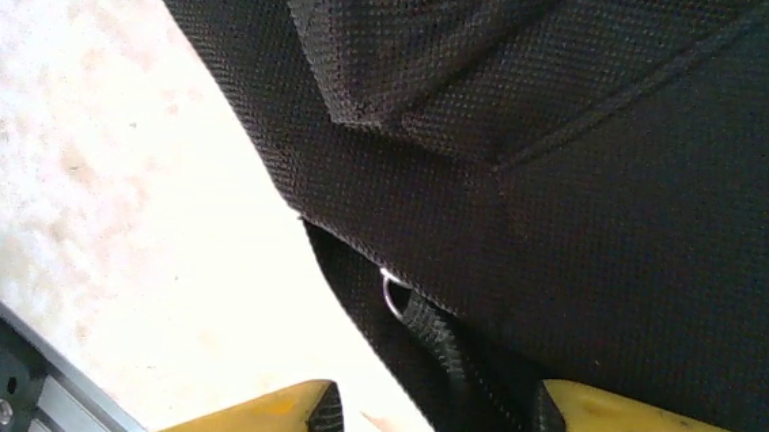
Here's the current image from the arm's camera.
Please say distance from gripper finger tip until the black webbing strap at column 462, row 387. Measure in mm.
6
